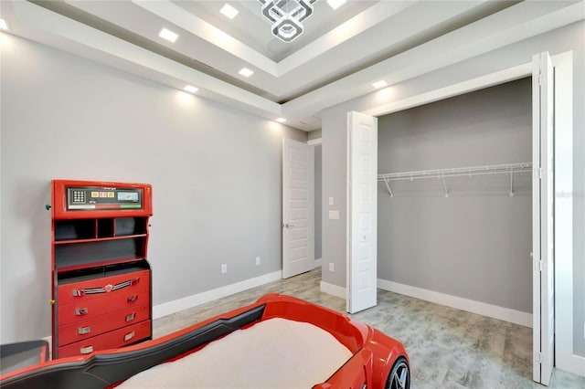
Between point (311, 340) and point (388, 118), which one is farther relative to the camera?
point (388, 118)

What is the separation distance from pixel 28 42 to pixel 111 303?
2.40m

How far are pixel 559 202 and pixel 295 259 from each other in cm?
348

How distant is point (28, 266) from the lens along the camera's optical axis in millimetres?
2193

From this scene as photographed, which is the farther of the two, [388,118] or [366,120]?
[388,118]

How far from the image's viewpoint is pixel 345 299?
350 centimetres

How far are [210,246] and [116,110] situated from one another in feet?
6.36

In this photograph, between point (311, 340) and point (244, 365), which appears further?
point (311, 340)

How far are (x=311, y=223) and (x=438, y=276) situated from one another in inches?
89.6

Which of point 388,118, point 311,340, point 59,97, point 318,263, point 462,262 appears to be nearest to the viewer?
point 311,340

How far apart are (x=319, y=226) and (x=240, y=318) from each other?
3856 mm

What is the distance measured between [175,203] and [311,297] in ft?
7.29

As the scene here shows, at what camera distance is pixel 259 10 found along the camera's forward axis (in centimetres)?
231

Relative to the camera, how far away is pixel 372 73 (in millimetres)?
2955

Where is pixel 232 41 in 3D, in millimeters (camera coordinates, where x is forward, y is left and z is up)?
(2566, 609, 1558)

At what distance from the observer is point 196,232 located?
333 cm

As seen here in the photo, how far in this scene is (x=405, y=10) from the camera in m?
2.02

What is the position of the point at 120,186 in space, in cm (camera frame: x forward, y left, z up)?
(220, 150, 7)

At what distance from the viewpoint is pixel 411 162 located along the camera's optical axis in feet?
11.8

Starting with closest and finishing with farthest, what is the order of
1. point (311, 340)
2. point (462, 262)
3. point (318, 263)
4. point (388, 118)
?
1. point (311, 340)
2. point (462, 262)
3. point (388, 118)
4. point (318, 263)

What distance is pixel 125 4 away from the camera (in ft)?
6.29

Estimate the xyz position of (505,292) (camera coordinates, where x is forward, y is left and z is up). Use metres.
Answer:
(2.82, -2.38, -1.10)

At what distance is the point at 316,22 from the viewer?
96.6 inches
